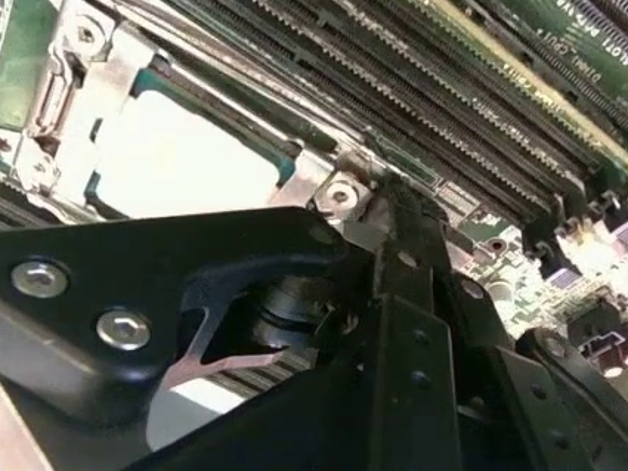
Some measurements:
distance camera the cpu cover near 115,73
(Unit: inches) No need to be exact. 5 in
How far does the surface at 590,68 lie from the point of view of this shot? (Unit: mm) 122 mm
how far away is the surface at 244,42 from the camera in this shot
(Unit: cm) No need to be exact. 13 cm
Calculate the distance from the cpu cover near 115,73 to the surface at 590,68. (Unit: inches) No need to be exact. 4 in
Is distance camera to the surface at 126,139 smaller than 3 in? nope
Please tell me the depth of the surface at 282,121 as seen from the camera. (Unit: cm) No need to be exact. 14 cm
